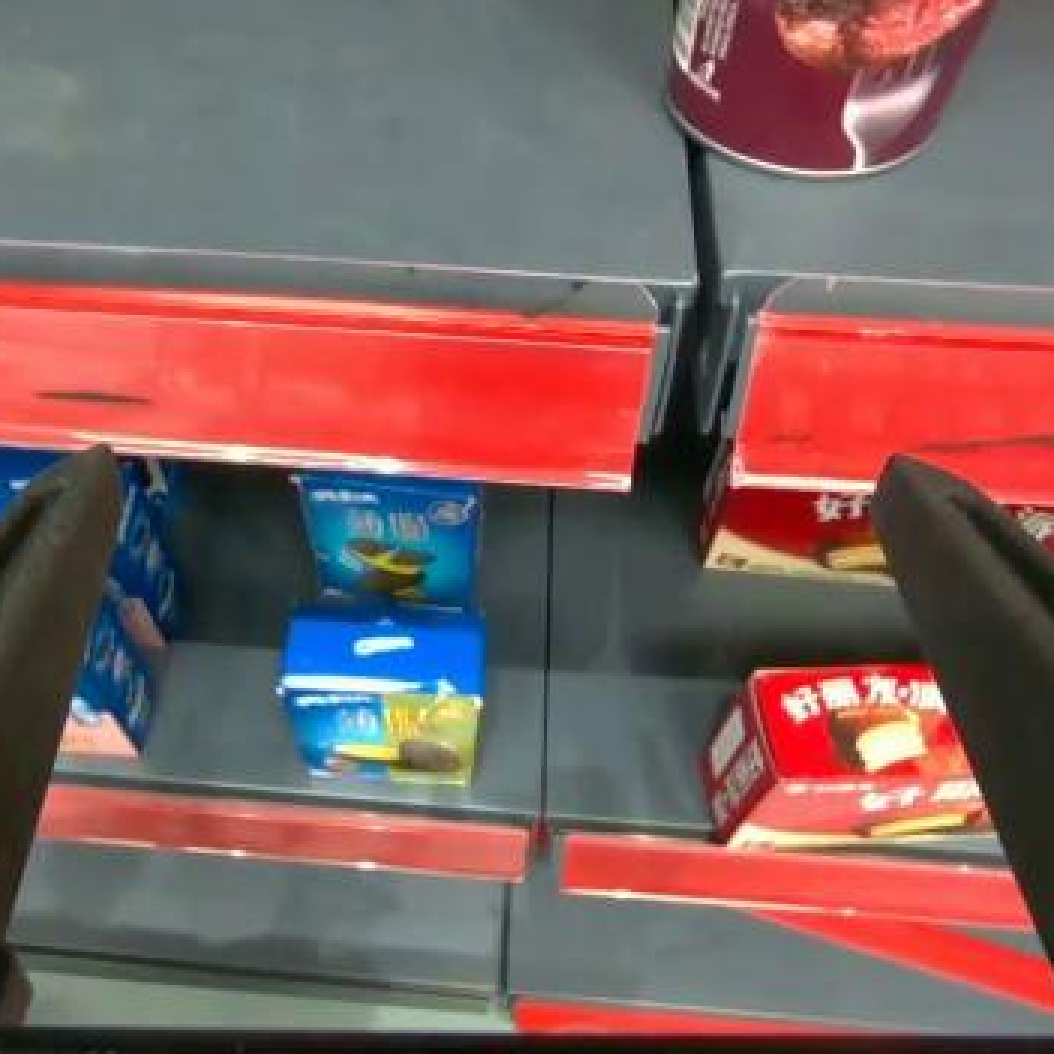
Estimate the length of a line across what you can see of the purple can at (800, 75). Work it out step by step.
Physical size ≈ 6.2 cm
Opposite edges: (671, 75), (959, 75)
Apparent size = 959 - 671 = 288 px
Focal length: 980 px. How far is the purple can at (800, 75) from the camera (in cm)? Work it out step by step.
Depth = focal length * physical size / apparent size = 980 * 6.2 / 288 = 21.1 cm
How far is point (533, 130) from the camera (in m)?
0.241
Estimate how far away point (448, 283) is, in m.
0.216
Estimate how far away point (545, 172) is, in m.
0.233
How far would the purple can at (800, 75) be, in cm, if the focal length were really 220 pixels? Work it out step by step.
Depth = focal length * physical size / apparent size = 220 * 6.2 / 288 = 4.7 cm
